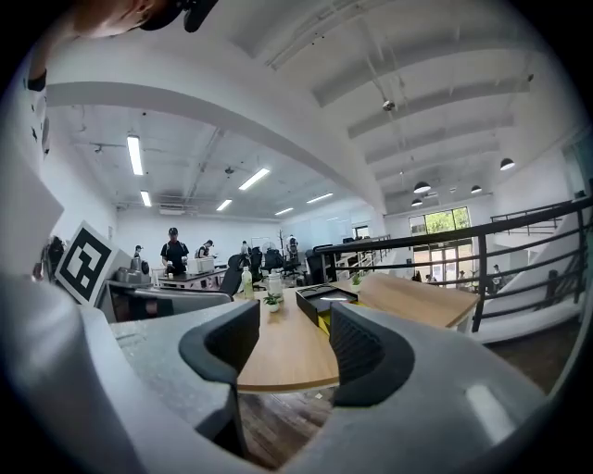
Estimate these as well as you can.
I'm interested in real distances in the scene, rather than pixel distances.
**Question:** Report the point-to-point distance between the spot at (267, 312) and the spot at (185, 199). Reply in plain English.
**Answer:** About 18.9 ft, straight-line.

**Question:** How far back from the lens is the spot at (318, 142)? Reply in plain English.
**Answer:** 5.9 ft, roughly.

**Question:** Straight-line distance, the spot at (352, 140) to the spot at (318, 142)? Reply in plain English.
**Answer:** About 6.8 ft.

